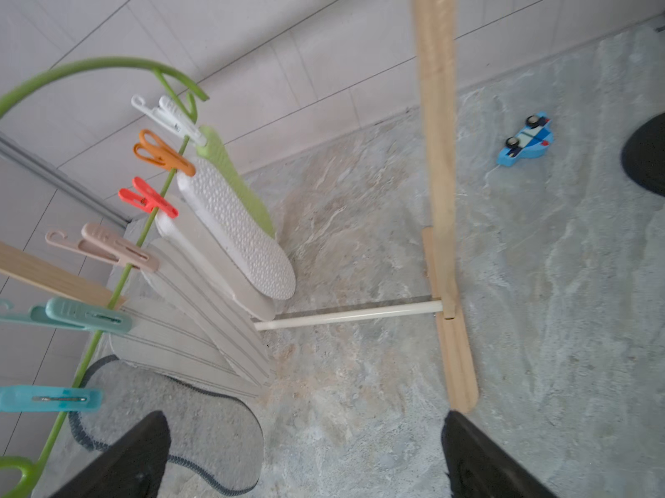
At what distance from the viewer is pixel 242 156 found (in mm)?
641

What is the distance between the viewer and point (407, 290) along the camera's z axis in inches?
16.03

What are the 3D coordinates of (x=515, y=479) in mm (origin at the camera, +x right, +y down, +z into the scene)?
(41, 49, 66)

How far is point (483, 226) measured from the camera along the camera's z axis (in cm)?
41.3

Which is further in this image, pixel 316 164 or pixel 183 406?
pixel 316 164

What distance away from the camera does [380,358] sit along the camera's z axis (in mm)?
376

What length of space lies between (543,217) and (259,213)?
0.369 meters

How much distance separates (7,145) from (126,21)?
45.9 centimetres

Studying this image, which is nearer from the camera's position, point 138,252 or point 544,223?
point 138,252

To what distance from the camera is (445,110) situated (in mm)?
137

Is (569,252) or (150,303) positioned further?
(569,252)

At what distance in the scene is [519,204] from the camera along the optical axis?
1.344 ft

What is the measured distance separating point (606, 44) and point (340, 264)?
48.8 cm

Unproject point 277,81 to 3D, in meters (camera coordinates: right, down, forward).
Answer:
(-0.104, -0.282, 0.510)

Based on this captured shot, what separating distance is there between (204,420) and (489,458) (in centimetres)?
29.1

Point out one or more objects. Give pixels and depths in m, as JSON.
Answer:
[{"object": "blue toy car", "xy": [525, 140], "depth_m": 0.428}]

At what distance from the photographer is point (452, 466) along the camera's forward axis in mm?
88

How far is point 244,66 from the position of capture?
48.3cm
